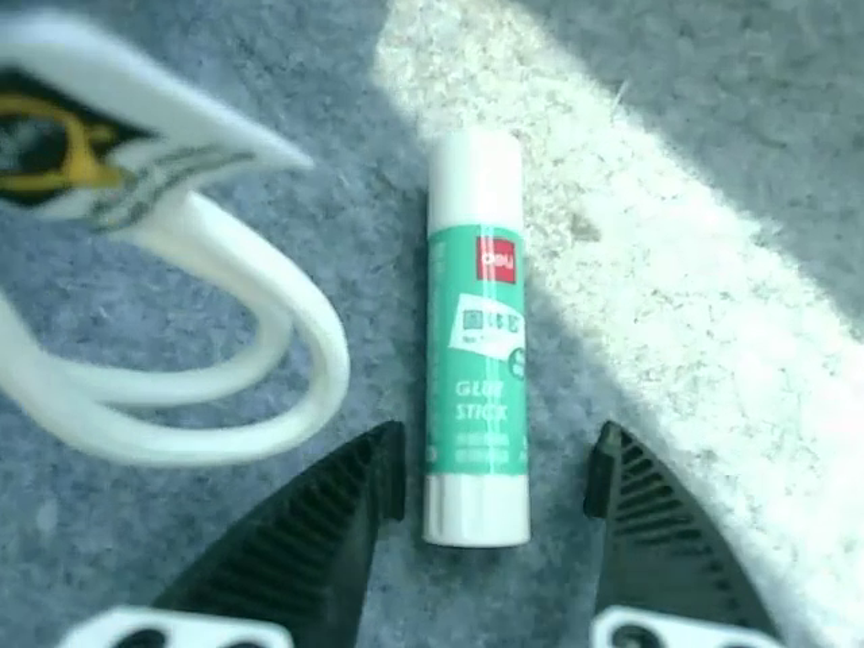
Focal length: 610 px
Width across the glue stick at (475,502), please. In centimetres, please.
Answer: Probably around 1.9 centimetres.
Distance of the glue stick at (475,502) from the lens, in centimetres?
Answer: Around 10.8 centimetres.
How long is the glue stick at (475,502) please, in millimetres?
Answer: I'd guess 82 millimetres.
